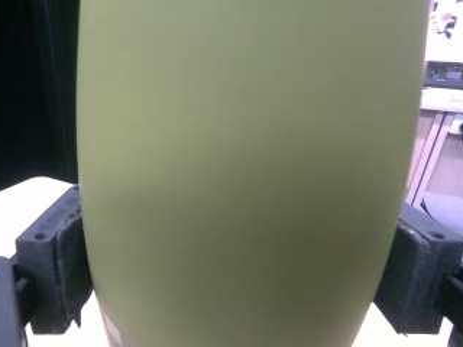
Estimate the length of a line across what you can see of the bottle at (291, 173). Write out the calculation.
Real size ≈ 6.1 cm
Opposite edges: (80, 173), (407, 173)
Apparent size = 407 - 80 = 327 px
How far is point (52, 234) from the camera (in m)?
0.071
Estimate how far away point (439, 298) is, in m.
0.071
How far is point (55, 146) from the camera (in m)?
1.507
